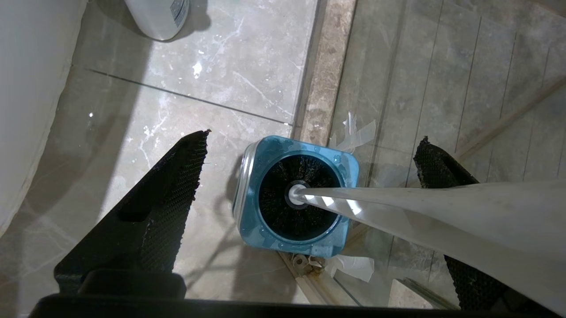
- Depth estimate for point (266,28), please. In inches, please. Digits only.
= 17.1
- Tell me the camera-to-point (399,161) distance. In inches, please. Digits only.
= 18.2
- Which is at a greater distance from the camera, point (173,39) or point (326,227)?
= point (173,39)
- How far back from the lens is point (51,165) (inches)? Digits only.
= 14.5
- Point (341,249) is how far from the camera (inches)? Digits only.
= 10.6
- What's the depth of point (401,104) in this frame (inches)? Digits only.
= 18.2
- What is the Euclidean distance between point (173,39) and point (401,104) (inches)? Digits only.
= 14.3
